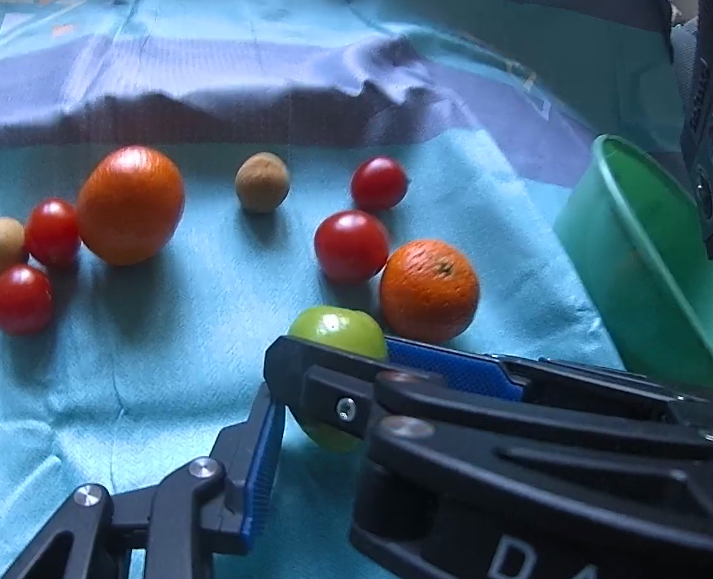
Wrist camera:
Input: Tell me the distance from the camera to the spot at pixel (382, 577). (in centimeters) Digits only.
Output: 10.9
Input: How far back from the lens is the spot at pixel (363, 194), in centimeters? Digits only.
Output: 19.3
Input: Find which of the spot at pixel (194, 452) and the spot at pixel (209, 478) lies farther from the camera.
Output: spot at pixel (194, 452)
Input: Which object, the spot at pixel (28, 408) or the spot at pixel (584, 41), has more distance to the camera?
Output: spot at pixel (584, 41)
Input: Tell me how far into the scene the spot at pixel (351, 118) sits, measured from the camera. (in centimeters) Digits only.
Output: 20.9
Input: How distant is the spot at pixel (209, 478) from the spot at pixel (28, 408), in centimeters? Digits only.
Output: 9.2
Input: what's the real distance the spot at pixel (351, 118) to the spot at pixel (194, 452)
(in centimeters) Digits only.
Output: 18.5
